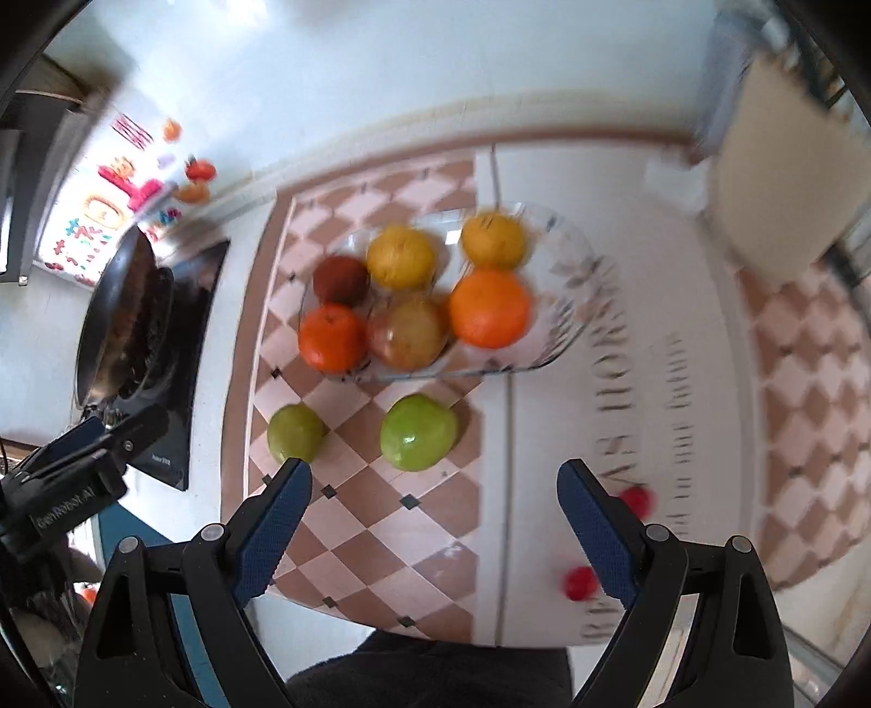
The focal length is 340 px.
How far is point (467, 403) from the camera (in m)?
0.278
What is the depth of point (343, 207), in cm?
38.1
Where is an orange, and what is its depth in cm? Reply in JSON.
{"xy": [488, 305], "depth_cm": 23.3}
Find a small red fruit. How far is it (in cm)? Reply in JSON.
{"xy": [582, 584], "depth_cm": 19.6}
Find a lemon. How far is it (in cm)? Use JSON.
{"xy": [491, 237], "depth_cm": 24.2}
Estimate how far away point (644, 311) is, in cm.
24.9
